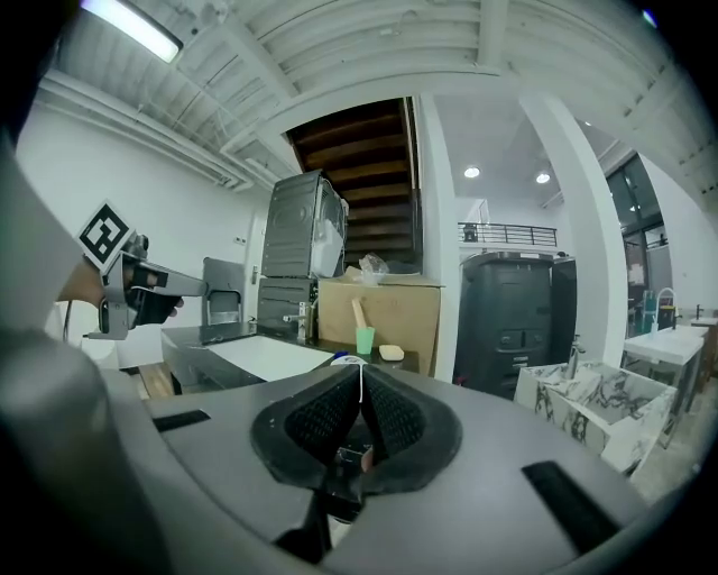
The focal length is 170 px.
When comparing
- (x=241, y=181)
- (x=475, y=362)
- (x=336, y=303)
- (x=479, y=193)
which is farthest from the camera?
(x=479, y=193)

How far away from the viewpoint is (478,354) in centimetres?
81.9

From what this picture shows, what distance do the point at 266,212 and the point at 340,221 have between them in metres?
2.307

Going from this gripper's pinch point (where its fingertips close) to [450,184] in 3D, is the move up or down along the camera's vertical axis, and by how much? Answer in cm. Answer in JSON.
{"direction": "up", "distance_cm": 60.1}

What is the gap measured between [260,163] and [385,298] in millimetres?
2464

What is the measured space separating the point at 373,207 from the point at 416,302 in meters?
1.882

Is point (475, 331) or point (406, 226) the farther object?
point (406, 226)

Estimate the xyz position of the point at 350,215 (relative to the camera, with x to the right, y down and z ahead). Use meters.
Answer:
(-0.151, -0.933, 2.258)

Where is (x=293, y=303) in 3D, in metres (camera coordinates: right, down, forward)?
(-0.470, 0.146, 1.122)

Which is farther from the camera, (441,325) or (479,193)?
(479,193)

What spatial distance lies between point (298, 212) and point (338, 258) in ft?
1.569

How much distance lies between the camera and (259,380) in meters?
0.347

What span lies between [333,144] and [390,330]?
6.619 ft

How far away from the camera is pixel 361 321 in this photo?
63.3 centimetres

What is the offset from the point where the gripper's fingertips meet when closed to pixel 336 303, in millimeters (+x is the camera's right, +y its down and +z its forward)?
(-104, 39, 624)

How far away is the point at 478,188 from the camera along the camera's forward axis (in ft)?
9.391

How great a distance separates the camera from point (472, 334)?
2.880 feet

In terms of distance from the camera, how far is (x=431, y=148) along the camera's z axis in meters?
0.863

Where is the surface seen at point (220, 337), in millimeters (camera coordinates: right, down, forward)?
(-593, 231, 577)

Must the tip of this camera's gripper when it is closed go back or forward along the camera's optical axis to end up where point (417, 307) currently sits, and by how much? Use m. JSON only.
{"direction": "forward", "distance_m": 0.515}

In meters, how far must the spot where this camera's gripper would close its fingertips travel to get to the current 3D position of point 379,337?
0.594

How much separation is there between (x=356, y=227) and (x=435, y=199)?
5.480 ft

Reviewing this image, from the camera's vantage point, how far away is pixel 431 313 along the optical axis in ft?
2.012

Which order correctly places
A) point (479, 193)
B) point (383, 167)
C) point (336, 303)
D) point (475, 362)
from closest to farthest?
point (336, 303), point (475, 362), point (383, 167), point (479, 193)

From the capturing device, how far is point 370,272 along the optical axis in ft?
2.742

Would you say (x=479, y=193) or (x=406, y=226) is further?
(x=479, y=193)

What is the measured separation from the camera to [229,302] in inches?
83.30
